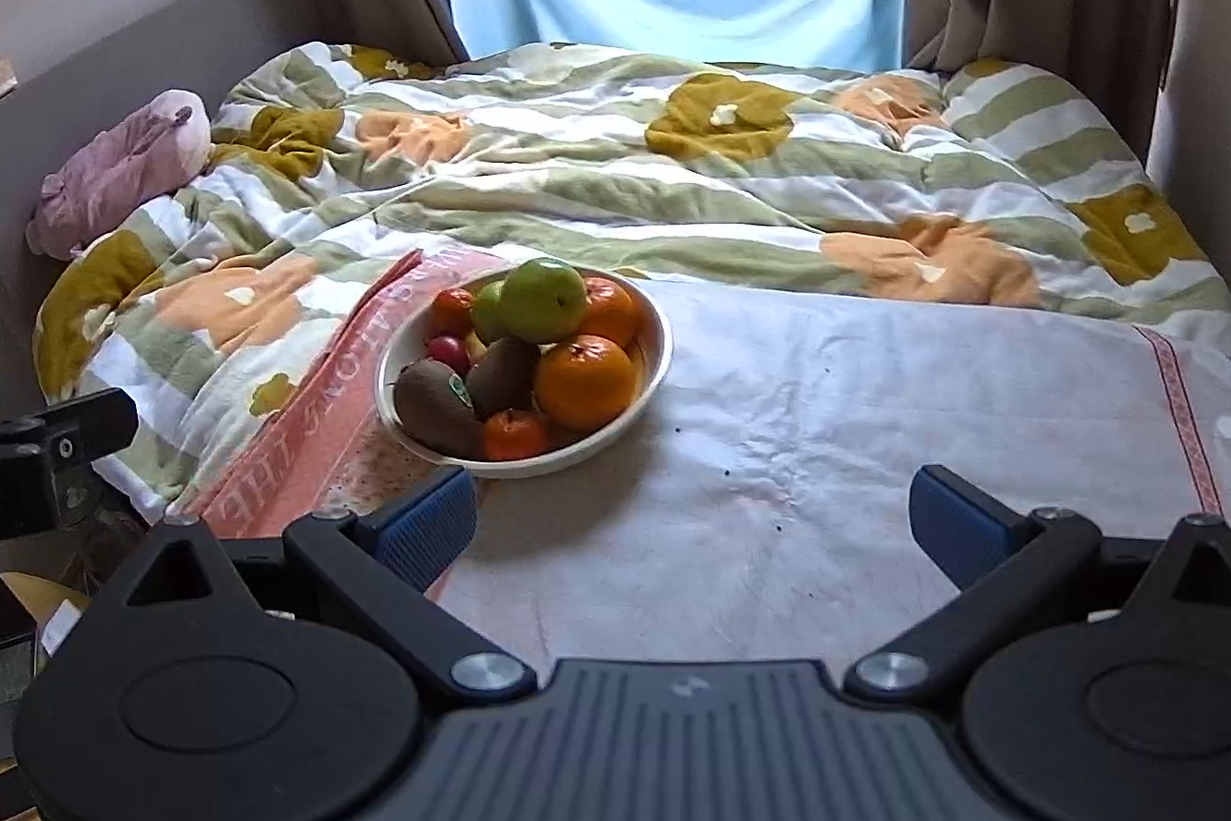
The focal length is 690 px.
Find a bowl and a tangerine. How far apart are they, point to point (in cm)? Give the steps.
Bowl: at (654, 335), depth ~ 45.9 cm
Tangerine: at (587, 376), depth ~ 39.7 cm
Gap across the image ~ 4.3 cm
Depth gap = 45.9 - 39.7 = 6.2 cm
Straight-line distance = sqrt(gap across the image**2 + depth gap**2) = sqrt(4.3**2 + 6.2**2) = 7.5 cm
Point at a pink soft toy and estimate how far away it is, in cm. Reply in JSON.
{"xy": [156, 151], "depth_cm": 90.9}
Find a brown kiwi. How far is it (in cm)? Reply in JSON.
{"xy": [433, 405], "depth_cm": 37.8}
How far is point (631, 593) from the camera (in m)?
0.34
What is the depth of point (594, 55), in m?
1.36
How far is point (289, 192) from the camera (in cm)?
104.4
